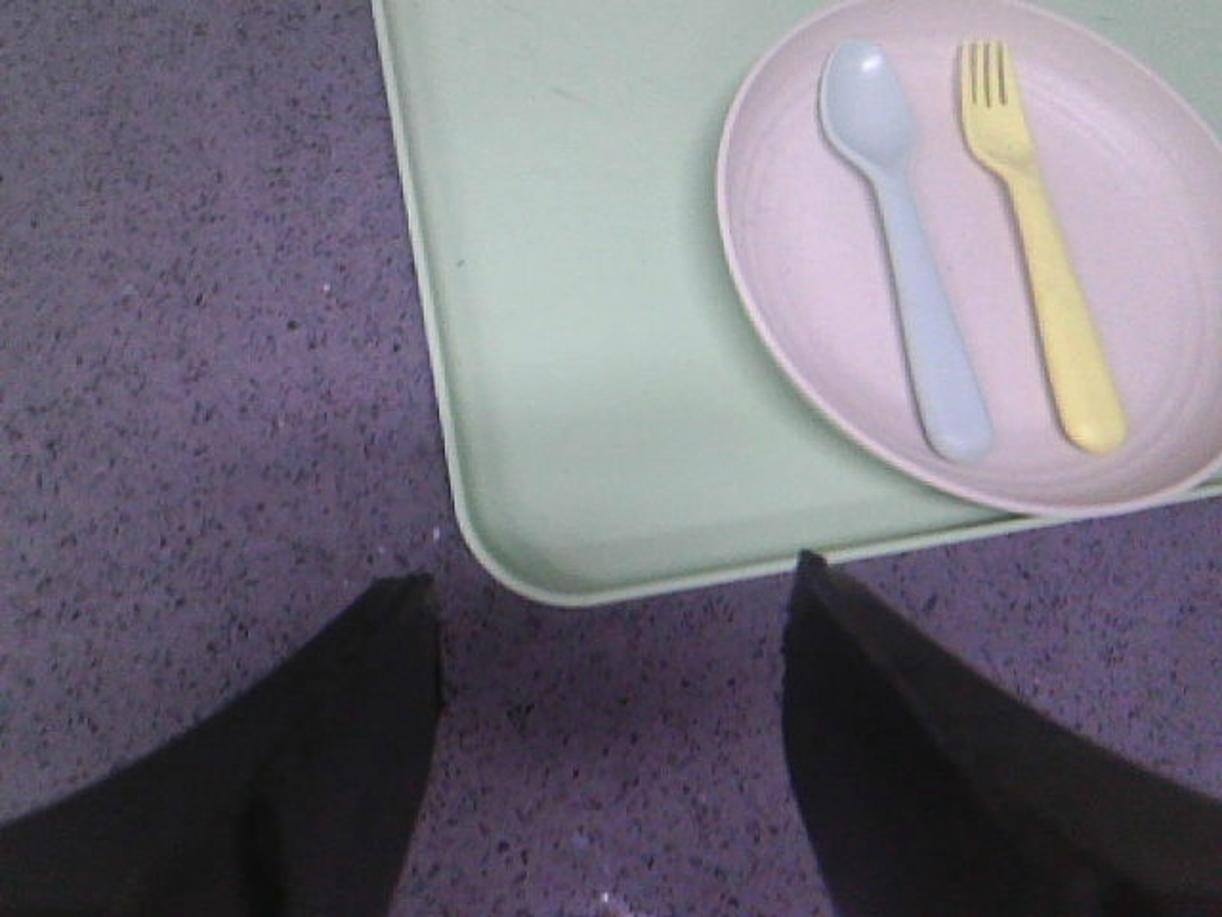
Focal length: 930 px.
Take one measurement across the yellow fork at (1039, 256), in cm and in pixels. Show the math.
Real size ≈ 16.0 cm
Endpoints: (971, 42), (1101, 452)
Size in the image = sqrt((1101 - 971)^2 + (452 - 42)^2) = 430 px
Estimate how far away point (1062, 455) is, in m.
0.306
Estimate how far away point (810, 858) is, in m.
0.261
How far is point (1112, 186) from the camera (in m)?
0.351
